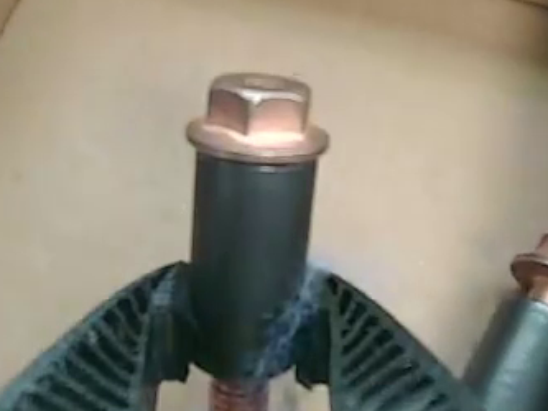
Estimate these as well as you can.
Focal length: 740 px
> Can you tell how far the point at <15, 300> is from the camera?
roughly 15.1 cm
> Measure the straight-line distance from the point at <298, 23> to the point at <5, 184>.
roughly 7.6 cm
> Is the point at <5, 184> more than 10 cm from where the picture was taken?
yes
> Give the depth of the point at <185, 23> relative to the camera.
roughly 17.6 cm
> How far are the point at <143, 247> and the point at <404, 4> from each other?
roughly 8.5 cm
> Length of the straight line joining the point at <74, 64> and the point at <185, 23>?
roughly 2.8 cm
